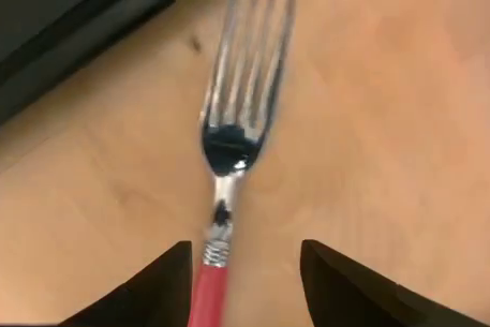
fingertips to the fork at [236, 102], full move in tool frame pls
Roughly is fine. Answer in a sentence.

For the tool tip to get to the fork at [236, 102], move it 2 mm left, 44 mm up and 35 mm forward.

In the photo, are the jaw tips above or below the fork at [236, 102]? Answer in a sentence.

In the photo, the jaw tips are below the fork at [236, 102].

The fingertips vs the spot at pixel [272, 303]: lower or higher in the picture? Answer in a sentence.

In the picture, the fingertips appear higher than the spot at pixel [272, 303].

